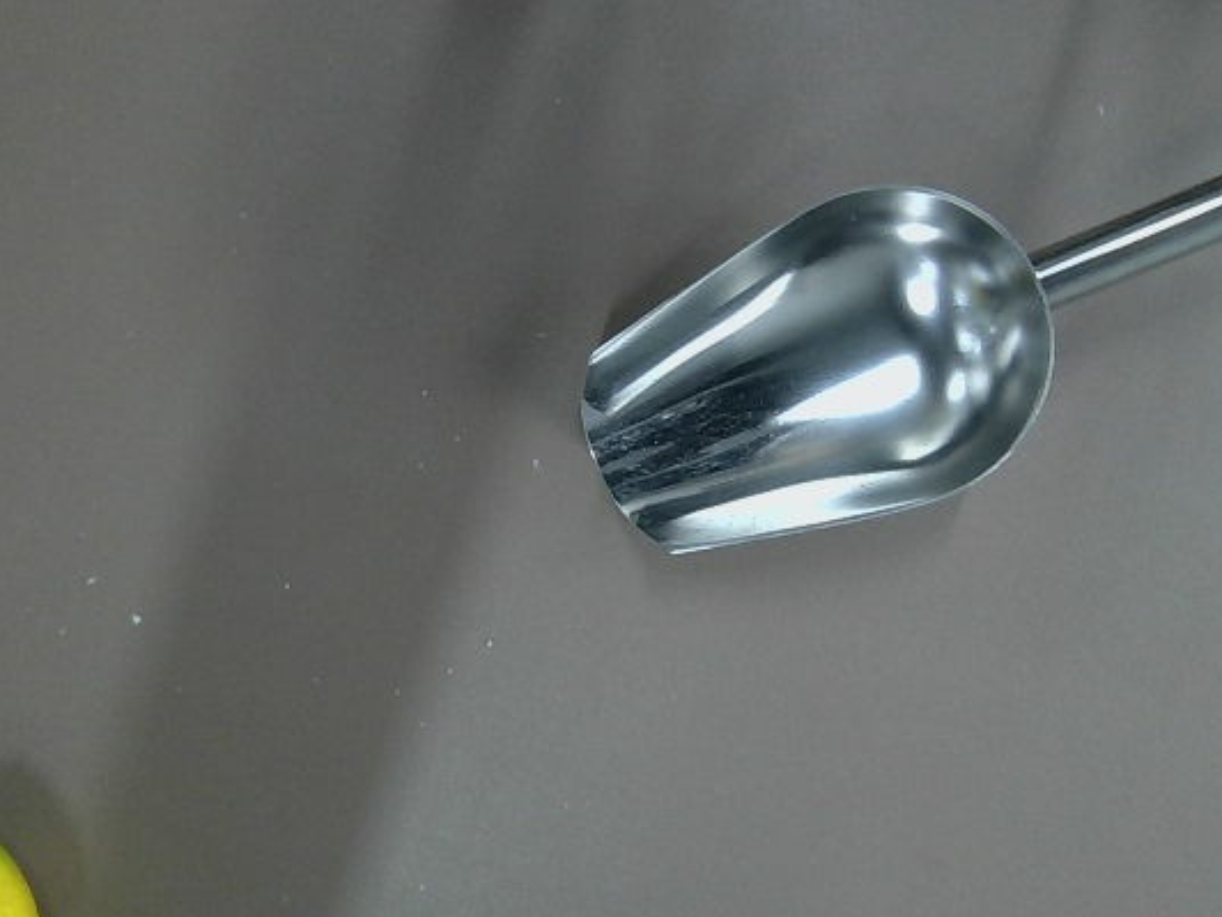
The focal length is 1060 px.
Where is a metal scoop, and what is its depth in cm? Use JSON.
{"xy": [855, 366], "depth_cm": 34.0}
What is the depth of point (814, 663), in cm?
36.2
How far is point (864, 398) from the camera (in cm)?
34.1
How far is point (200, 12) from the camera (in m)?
0.35
